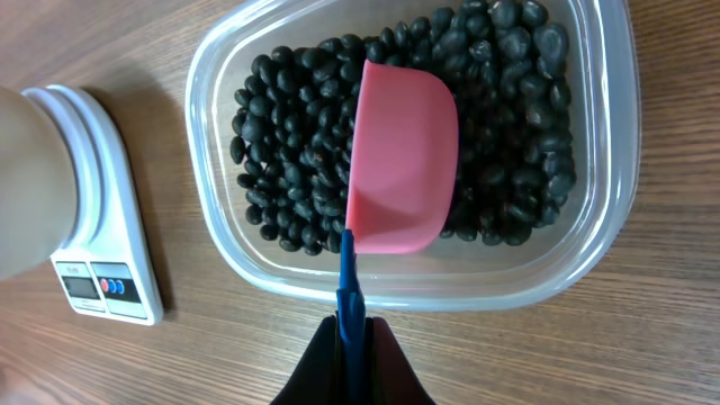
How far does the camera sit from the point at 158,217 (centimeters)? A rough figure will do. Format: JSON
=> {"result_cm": 31}
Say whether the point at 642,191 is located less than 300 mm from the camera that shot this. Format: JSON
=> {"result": true}
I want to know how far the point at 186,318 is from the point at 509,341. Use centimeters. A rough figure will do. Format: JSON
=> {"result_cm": 27}
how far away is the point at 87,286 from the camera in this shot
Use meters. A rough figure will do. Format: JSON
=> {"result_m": 0.36}
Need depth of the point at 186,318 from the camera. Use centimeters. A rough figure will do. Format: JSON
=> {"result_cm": 32}
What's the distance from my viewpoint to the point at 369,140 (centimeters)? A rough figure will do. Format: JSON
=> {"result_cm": 12}
